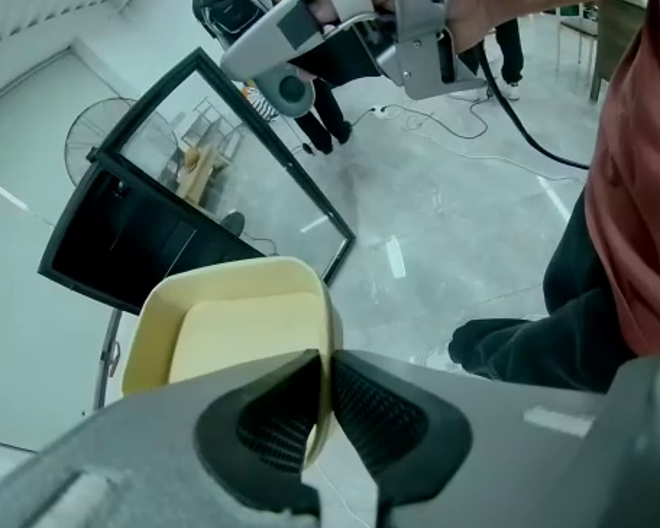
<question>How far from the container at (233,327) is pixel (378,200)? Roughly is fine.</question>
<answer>1175 millimeters</answer>
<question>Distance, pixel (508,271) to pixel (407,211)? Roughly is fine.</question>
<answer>557 millimeters</answer>
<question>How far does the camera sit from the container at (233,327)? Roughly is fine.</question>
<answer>166 millimeters</answer>
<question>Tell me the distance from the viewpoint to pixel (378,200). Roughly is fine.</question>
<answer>1205 millimeters</answer>
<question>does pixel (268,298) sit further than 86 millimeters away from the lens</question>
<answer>yes</answer>
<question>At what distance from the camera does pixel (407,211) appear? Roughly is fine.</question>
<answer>1092 millimeters</answer>
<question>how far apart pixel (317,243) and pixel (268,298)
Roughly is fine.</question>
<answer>852 millimeters</answer>
